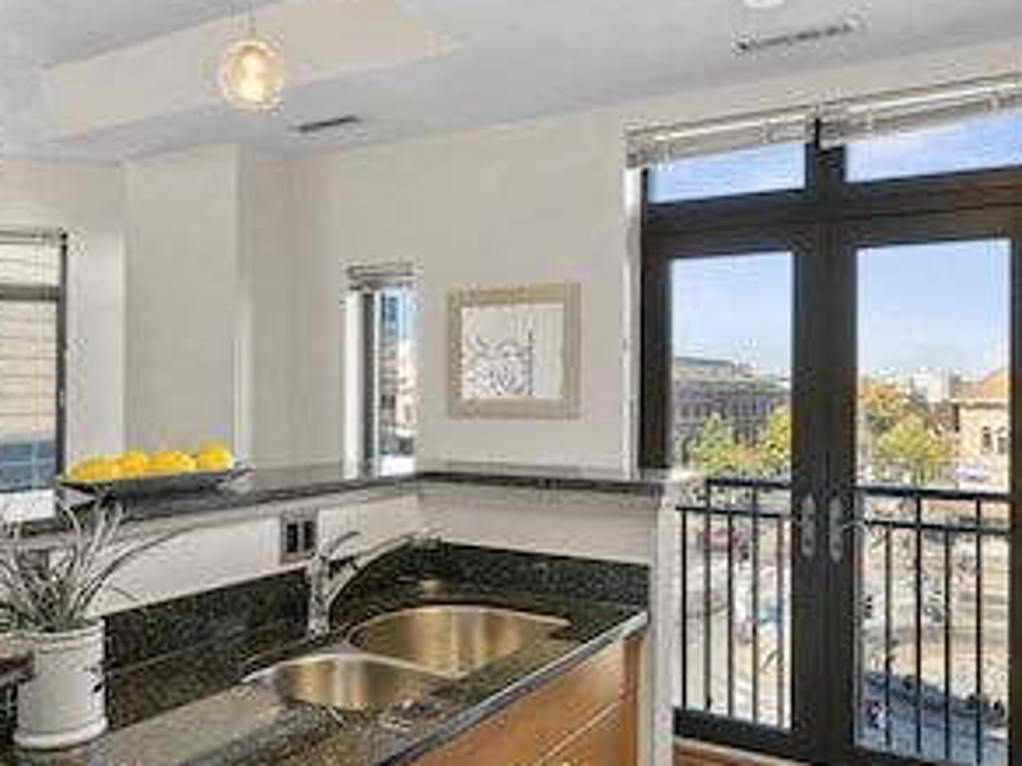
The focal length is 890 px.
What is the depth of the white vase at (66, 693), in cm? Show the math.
Edge pixels: (61, 630), (61, 749)
Real span ≈ 17.1 cm
Span in pixels = 749 − 630 = 119 px
Distance = focal length × real span / span in pixels = 890 × 17.1 / 119 = 127.9 cm
